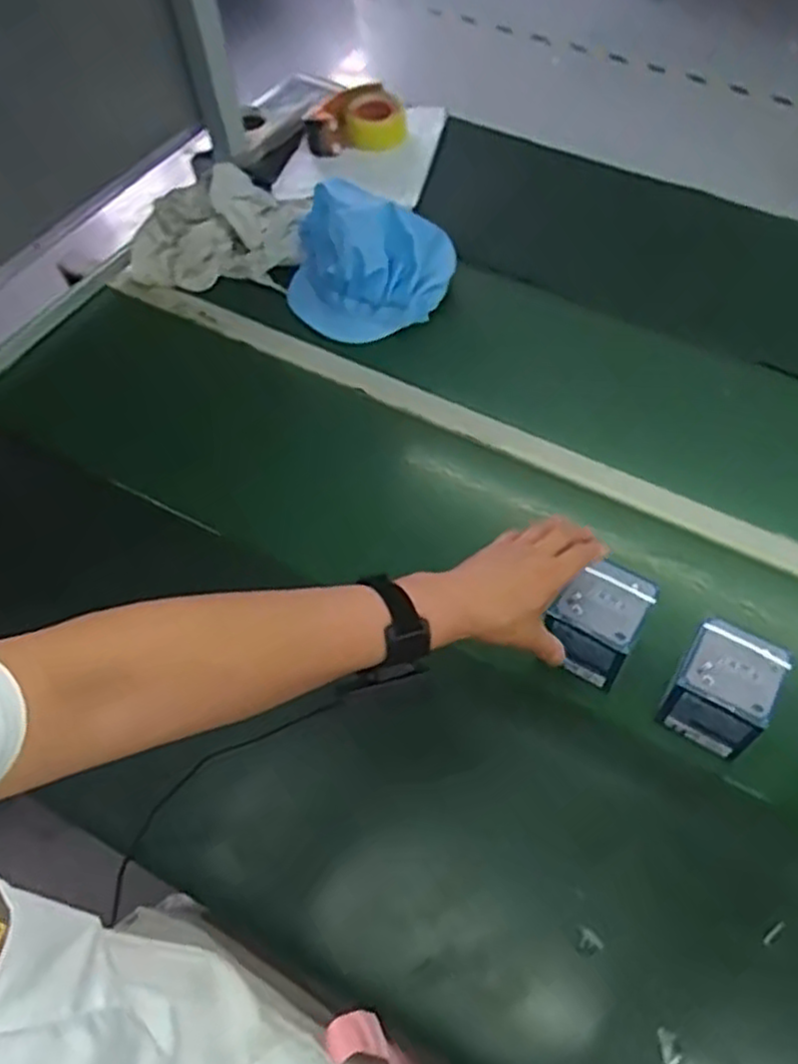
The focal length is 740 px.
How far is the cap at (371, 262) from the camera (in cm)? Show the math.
Endpoints: (299, 229), (449, 288)
Physical span ≈ 21.4 cm
Apparent span = √((449 - 299)² + (288 - 229)²) = 161 px
Distance from the camera = focal length · physical span / apparent span = 740 · 21.4 / 161 = 98.4 cm
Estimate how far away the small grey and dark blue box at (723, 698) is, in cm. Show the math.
Endpoints: (753, 636), (698, 746)
Physical span ≈ 11.1 cm
Apparent span = √((753 - 698)² + (746 - 636)²) = 123 px
Distance from the camera = focal length · physical span / apparent span = 740 · 11.1 / 123 = 66.8 cm
